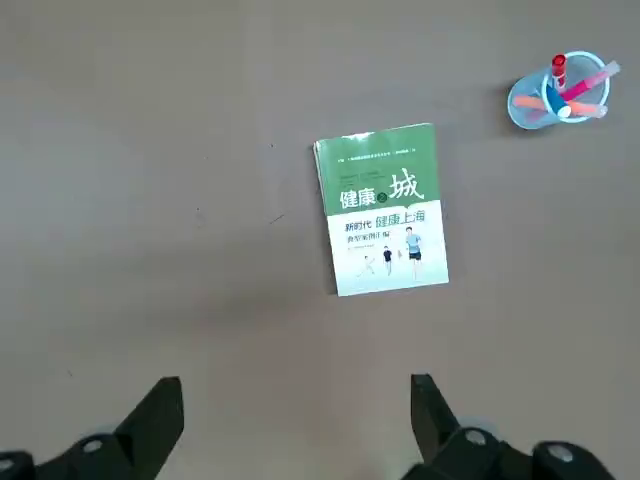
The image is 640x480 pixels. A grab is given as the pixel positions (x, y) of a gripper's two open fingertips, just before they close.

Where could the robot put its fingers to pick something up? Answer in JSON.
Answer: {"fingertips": [[545, 60], [552, 128]]}

